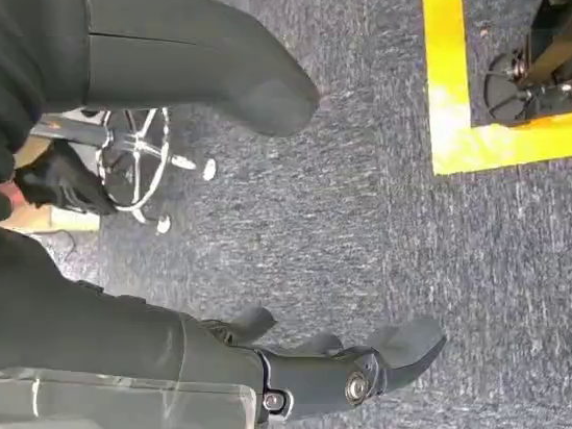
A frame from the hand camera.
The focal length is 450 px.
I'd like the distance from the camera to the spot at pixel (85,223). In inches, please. 50.1 inches
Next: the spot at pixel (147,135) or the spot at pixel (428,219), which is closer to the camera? the spot at pixel (428,219)
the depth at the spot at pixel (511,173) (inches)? 22.6 inches
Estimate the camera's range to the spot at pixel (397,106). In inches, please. 27.2 inches
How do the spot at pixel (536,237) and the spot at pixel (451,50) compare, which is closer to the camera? the spot at pixel (536,237)
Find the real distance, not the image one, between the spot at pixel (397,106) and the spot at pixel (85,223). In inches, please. 37.1 inches
